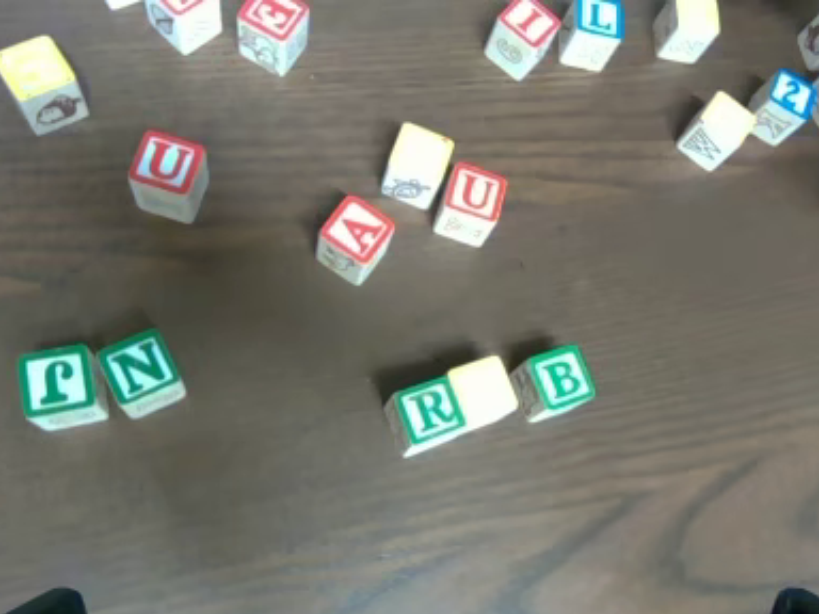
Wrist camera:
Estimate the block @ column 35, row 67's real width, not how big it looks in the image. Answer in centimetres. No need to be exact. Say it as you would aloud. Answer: three centimetres
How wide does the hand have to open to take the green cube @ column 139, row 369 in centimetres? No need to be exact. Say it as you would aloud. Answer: three centimetres
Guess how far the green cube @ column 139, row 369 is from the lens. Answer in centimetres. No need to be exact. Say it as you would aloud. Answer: thirty-two centimetres
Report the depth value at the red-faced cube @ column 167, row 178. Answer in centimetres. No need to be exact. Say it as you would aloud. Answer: thirty-four centimetres
